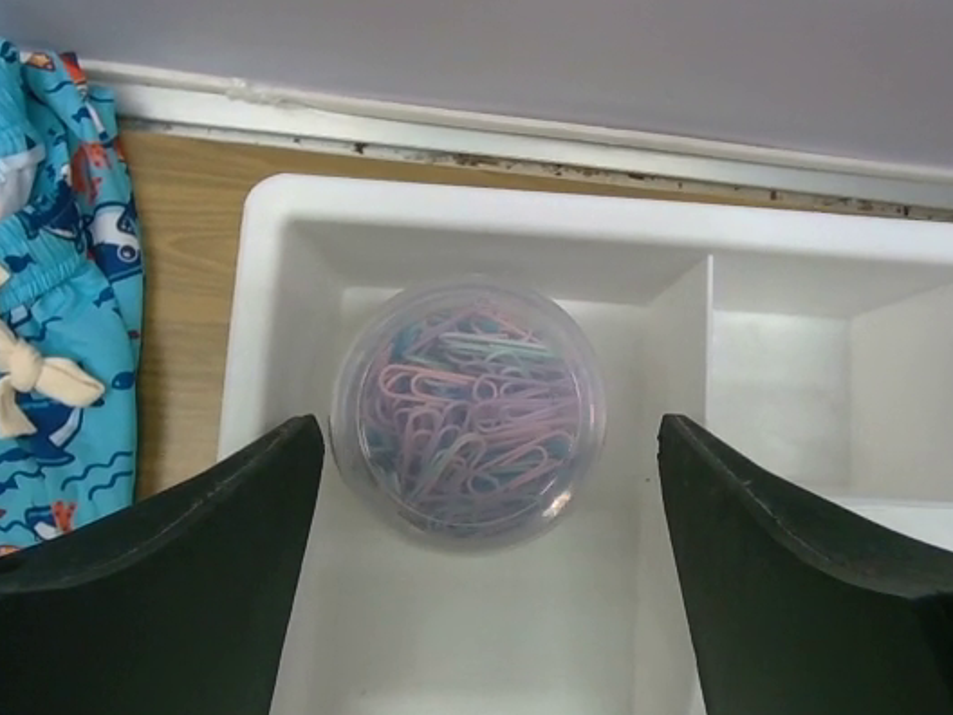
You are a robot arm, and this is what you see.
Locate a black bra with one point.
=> No black bra in view, so I can't say.
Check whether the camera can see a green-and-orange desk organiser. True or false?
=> false
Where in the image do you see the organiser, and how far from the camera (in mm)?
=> (475, 210), 147 mm
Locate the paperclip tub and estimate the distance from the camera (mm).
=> (470, 408), 165 mm
